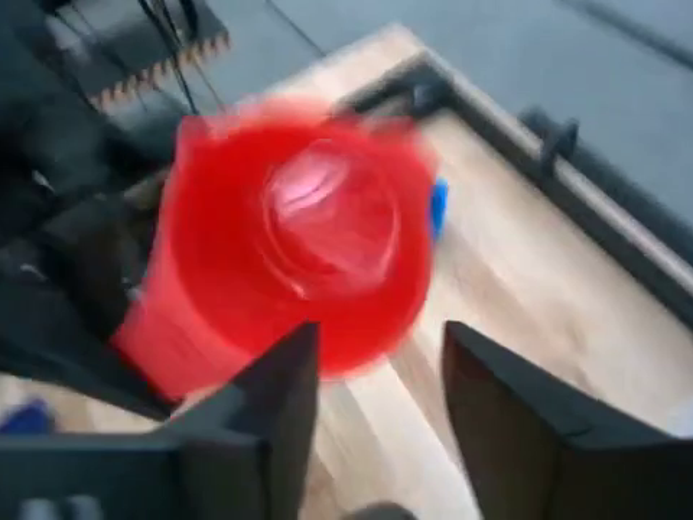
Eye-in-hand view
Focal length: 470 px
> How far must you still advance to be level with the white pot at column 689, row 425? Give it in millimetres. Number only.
177
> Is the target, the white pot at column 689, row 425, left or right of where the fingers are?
right
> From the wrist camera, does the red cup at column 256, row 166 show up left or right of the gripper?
left
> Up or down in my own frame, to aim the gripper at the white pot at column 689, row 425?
down
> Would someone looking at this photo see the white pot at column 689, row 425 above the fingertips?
no
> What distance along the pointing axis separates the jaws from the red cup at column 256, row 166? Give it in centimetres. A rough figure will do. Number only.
4
